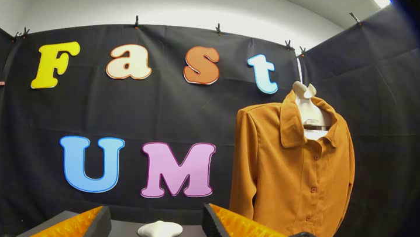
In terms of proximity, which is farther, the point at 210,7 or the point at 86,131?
the point at 210,7

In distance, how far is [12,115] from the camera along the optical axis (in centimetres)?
61.5

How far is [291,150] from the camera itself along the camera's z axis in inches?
17.51

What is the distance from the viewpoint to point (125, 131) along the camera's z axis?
83.0cm

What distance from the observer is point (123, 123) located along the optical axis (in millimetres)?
833

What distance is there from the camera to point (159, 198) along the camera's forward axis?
2.724 ft

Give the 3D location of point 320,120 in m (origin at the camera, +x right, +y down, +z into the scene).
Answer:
(0.339, 0.002, 0.507)

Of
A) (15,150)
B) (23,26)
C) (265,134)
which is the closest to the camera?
(265,134)

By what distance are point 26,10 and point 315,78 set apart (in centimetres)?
223.8

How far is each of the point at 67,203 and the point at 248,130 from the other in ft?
3.046

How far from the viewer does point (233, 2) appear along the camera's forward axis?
4.052ft

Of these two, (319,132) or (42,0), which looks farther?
(42,0)

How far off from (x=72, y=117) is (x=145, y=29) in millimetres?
693

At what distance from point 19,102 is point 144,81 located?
2.371ft

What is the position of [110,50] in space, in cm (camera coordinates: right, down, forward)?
(-50.1, -42.4, 85.7)

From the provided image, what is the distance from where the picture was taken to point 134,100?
2.839 ft

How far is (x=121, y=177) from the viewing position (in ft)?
2.597

